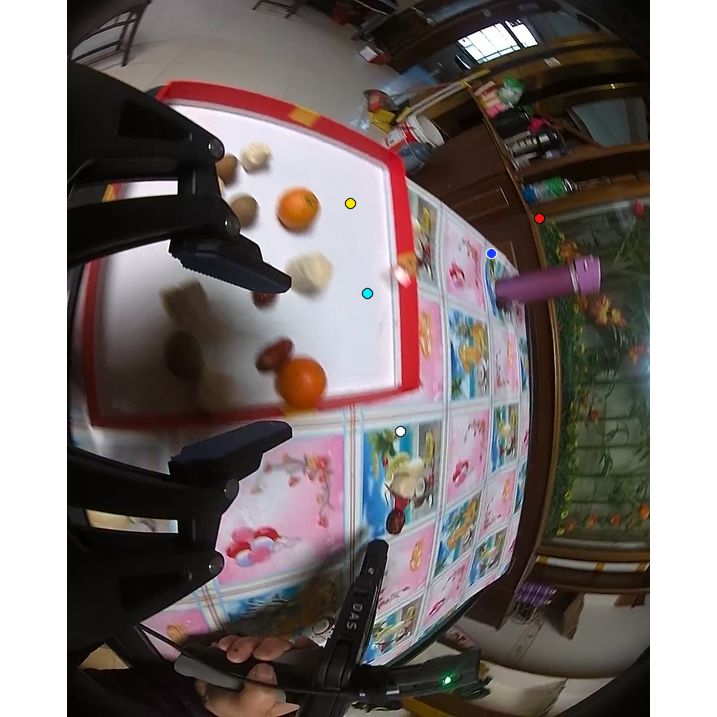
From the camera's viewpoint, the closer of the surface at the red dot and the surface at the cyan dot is the surface at the cyan dot.
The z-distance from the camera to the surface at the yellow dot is 0.238 m.
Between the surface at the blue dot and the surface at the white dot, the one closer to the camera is the surface at the white dot.
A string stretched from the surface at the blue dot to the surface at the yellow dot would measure 0.346 m.
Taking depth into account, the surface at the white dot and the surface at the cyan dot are 0.142 m apart.
